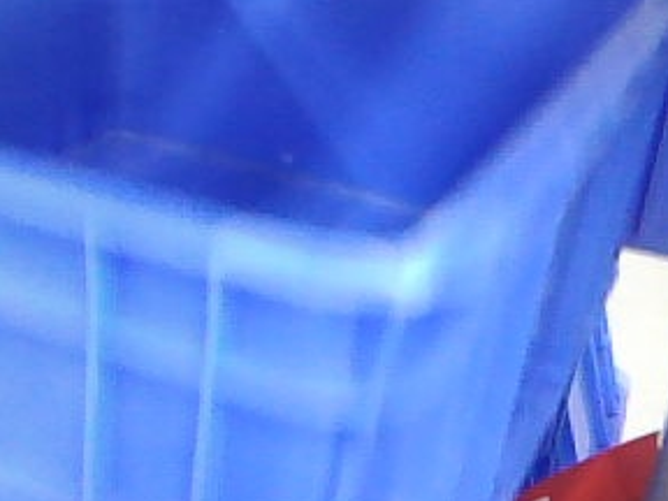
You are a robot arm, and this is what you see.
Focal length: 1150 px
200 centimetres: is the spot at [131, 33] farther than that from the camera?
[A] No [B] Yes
[A] No

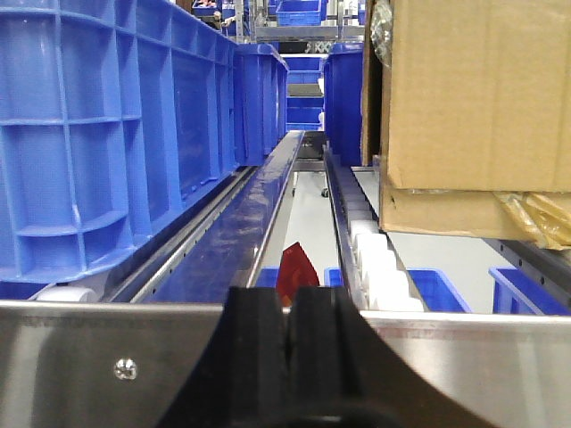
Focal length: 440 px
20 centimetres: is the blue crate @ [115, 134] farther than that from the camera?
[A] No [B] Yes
[B] Yes

